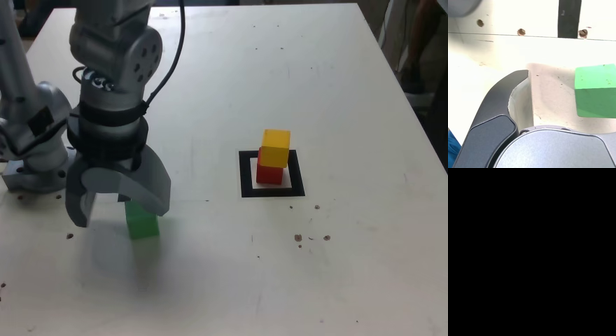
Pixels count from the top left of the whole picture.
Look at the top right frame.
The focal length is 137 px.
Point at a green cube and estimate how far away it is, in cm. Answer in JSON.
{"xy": [598, 89], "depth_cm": 12.2}
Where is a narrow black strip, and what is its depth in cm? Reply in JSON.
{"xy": [570, 18], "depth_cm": 12.9}
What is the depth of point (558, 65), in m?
0.163
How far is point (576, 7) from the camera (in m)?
0.122
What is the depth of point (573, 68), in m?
0.159
